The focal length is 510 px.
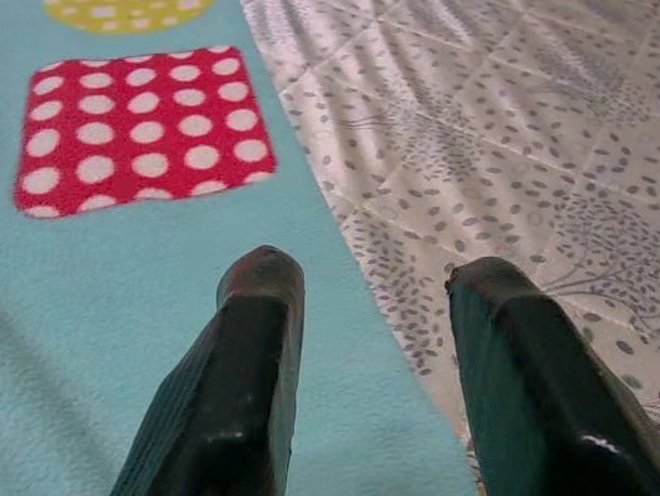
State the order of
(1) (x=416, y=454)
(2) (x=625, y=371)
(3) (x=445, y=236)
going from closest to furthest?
(1) (x=416, y=454), (2) (x=625, y=371), (3) (x=445, y=236)

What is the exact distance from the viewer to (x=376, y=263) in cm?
26.0

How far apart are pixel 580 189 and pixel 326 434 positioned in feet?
0.74

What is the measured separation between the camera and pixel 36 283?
0.23 m

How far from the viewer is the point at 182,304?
0.23 m

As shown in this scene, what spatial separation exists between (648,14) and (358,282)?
1.453 ft

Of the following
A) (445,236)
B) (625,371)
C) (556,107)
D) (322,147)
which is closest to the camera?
(625,371)

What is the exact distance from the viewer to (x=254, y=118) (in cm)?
32.2

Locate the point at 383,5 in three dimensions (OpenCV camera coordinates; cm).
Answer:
(4.8, -21.3, 44.4)

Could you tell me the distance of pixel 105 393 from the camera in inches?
7.73

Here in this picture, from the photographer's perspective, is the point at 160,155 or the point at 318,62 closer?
the point at 160,155

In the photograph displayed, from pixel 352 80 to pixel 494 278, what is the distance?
0.30 meters

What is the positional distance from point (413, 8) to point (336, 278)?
308 millimetres

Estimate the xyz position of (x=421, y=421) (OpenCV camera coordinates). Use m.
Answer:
(0.038, 0.071, 0.205)

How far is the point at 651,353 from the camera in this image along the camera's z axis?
0.24 m

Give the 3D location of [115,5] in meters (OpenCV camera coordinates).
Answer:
(-0.170, -0.192, 0.403)

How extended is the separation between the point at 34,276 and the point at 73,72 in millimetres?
173

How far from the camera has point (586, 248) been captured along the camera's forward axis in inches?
11.12

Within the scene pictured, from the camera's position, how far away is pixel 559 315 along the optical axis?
0.07 metres

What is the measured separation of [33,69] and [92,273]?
0.19 metres

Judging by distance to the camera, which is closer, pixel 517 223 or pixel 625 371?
pixel 625 371

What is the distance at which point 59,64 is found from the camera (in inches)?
13.58

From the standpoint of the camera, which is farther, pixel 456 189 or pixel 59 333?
pixel 456 189
